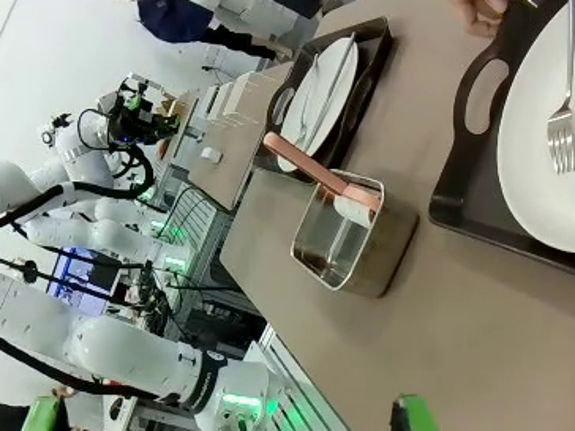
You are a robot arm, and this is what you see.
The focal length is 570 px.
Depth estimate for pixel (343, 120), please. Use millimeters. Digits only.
840
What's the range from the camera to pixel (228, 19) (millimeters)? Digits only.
5396
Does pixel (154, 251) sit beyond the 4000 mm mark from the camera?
no
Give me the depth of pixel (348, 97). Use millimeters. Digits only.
862
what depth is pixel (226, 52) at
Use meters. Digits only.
5.656
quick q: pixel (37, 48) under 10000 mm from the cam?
yes
